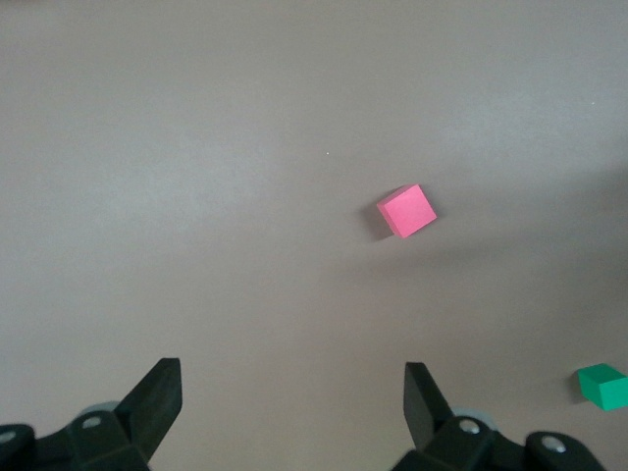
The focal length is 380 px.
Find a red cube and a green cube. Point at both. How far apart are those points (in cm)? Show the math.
Red cube: at (406, 210), depth ≈ 56.4 cm
Green cube: at (603, 384), depth ≈ 61.3 cm
Offset across the image ≈ 43.4 cm
Depth offset = 61.3 - 56.4 = 4.9 cm
Distance = √(offset across the image² + depth offset²) = √(43.4² + 4.9²) = 43.7 cm
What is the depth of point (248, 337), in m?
0.646
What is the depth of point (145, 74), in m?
0.588
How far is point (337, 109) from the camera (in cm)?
60.1
